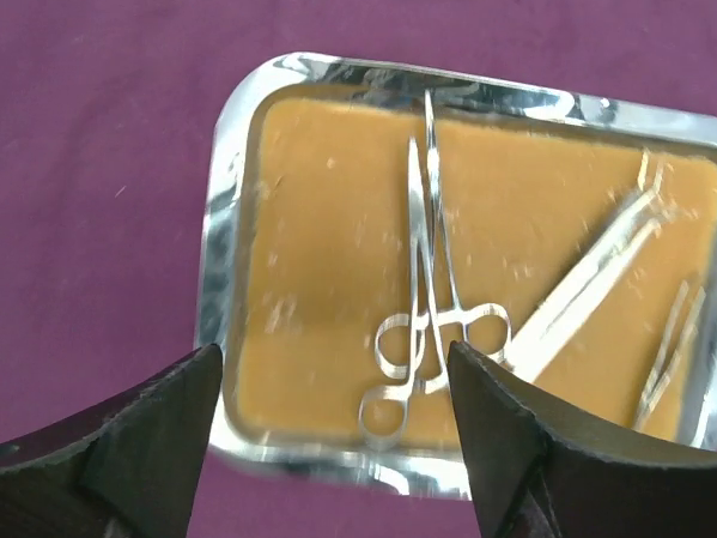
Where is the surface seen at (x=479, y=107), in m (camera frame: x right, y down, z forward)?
(0.054, -0.072, 0.208)

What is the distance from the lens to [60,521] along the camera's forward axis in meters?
0.066

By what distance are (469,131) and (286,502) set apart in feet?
0.655

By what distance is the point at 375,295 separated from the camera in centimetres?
22.0

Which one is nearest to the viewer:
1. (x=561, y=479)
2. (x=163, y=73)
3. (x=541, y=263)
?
(x=561, y=479)

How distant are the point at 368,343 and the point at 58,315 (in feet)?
0.470

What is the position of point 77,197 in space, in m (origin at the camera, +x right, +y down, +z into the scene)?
(-0.126, -0.032, 0.208)

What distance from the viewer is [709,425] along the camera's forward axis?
0.232m

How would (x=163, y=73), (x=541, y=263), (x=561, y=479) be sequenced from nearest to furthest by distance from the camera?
(x=561, y=479) < (x=163, y=73) < (x=541, y=263)

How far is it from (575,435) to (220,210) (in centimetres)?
16.7

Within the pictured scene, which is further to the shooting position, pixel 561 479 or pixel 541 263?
pixel 541 263

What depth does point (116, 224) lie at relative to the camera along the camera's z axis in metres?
0.210

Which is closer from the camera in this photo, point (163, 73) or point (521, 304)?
point (163, 73)

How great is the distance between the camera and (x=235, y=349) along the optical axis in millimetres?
215

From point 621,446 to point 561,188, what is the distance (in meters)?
0.177

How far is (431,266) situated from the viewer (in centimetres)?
22.0

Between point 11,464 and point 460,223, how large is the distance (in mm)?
189

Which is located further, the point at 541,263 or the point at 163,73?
the point at 541,263

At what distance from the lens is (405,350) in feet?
0.735

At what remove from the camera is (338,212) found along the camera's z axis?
21.4cm

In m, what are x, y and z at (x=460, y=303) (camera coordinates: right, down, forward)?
(0.049, 0.017, 0.224)

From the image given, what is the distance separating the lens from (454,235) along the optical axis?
0.220m

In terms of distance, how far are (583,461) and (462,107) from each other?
177 millimetres
